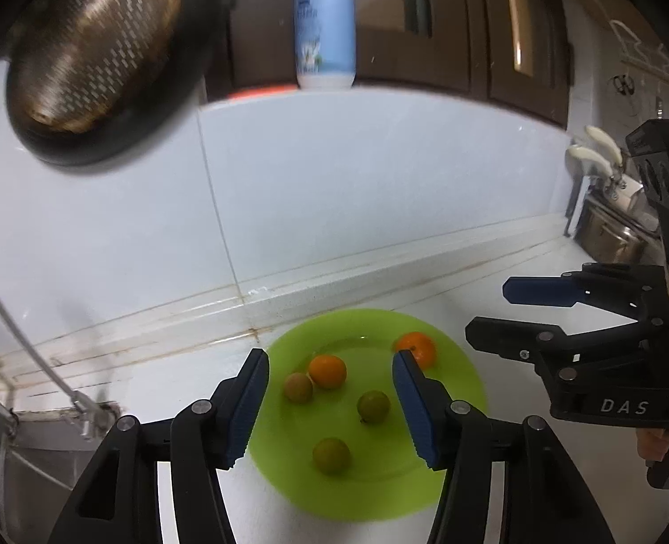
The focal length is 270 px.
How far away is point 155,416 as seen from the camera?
0.210 meters

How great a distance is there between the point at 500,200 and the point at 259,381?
42.6 cm

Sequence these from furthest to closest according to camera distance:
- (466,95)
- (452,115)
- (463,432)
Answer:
(466,95), (452,115), (463,432)

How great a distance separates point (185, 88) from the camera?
152 millimetres

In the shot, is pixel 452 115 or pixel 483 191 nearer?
pixel 452 115

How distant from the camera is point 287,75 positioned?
0.776ft

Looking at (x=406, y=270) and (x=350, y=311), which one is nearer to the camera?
(x=350, y=311)

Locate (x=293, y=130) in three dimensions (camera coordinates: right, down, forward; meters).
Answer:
(-0.036, -0.126, 0.218)

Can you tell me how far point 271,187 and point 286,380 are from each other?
17.6 cm

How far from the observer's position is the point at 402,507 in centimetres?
13.8

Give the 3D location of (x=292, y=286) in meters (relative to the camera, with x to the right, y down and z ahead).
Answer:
(-0.047, 0.016, 0.306)

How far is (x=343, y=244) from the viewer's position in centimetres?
30.8

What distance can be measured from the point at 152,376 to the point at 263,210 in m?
0.230

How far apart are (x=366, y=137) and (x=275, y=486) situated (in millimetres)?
314

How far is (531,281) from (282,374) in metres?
0.223

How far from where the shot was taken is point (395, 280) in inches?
13.72

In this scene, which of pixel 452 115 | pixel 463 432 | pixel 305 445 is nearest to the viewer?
pixel 463 432

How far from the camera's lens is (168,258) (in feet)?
0.779

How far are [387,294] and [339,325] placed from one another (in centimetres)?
9.4

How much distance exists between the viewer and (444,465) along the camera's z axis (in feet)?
0.196

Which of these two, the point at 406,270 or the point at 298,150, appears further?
the point at 406,270

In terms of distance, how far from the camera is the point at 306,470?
170 mm

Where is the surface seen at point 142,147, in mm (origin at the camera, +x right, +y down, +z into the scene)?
(-161, -108, 173)
